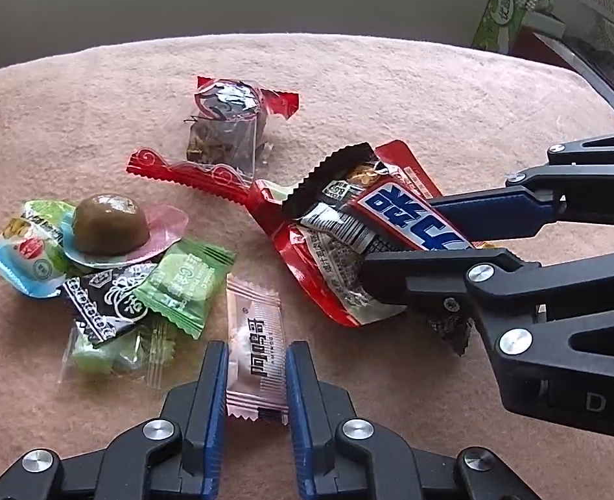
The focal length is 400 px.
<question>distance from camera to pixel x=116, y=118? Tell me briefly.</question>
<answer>About 18.4 cm from the camera.</answer>
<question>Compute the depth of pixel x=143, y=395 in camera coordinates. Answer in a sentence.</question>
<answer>It's roughly 11.0 cm from the lens.</answer>
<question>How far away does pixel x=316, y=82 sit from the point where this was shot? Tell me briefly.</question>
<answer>23.7 cm or so.</answer>
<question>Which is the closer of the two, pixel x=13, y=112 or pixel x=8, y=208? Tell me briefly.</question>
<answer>Pixel x=8, y=208, I think.</answer>
